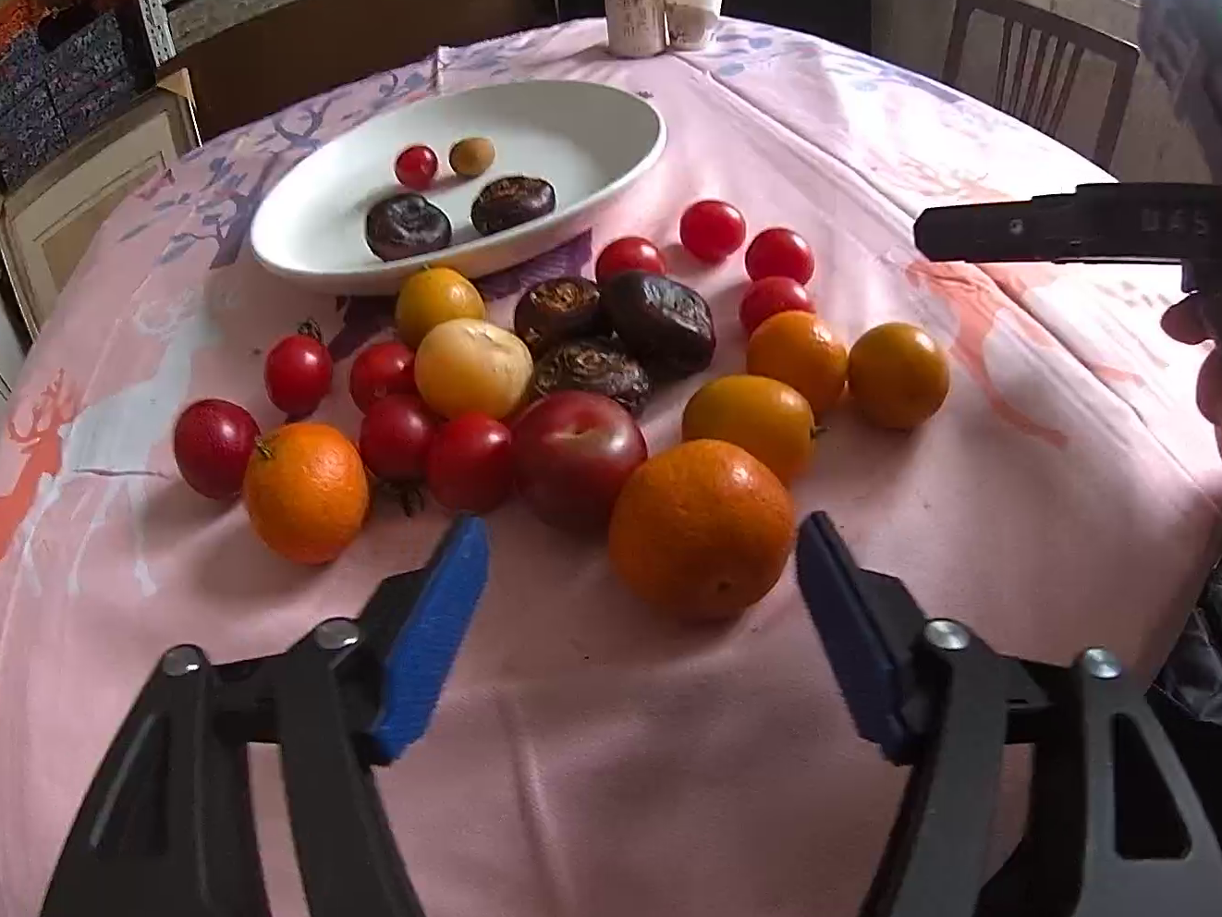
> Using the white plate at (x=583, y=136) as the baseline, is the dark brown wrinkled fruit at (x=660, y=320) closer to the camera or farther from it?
Closer
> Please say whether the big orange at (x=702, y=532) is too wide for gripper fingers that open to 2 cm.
Yes
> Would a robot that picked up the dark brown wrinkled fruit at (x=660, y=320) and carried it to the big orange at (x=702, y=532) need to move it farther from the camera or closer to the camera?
Closer
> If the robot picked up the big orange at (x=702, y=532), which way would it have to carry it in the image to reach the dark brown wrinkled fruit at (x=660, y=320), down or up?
Up
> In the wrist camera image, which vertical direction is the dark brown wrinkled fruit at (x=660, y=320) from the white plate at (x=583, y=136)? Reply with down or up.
Down
